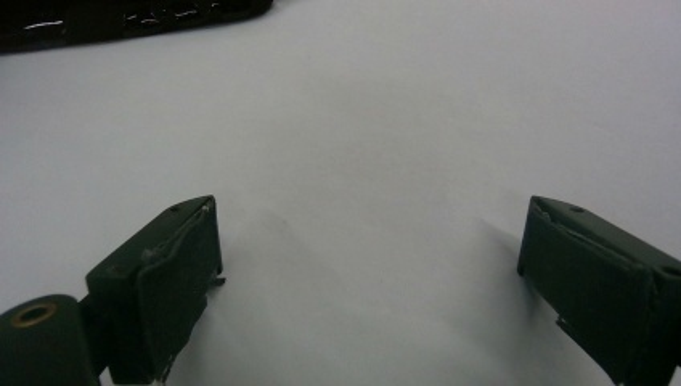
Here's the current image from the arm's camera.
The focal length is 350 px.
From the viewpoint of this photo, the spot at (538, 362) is 10.7cm away.
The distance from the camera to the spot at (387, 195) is 13.2cm.
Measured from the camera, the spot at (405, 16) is 17.5cm away.
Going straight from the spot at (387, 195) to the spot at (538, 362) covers 7.2cm.
